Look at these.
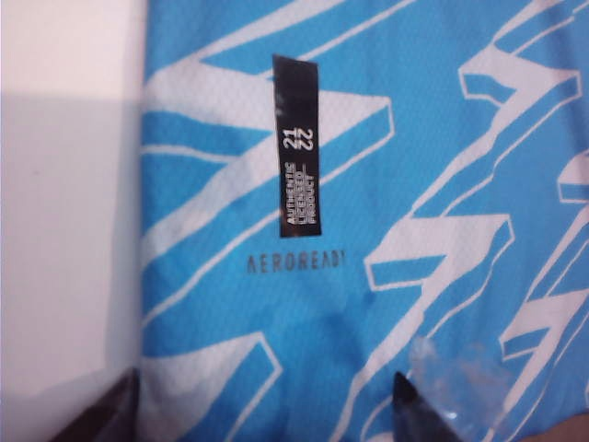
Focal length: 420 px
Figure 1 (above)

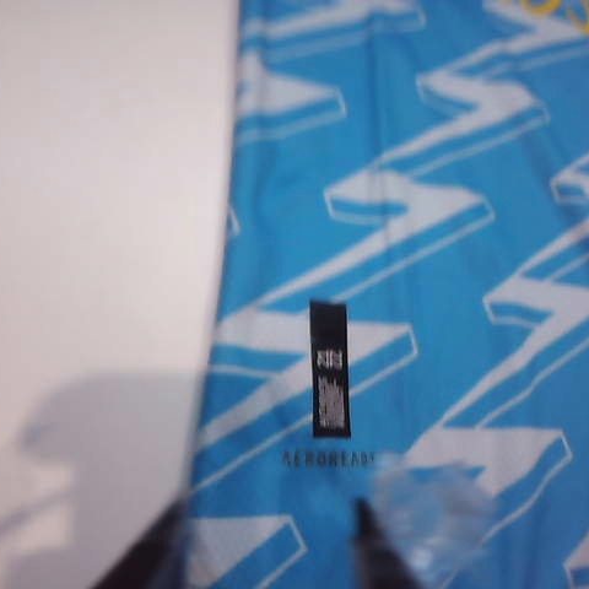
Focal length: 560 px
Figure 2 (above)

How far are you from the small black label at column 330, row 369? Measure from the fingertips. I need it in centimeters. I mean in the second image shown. about 12.2 cm
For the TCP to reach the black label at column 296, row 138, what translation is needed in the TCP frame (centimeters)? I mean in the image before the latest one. right by 0.7 cm, up by 4.0 cm, forward by 5.9 cm
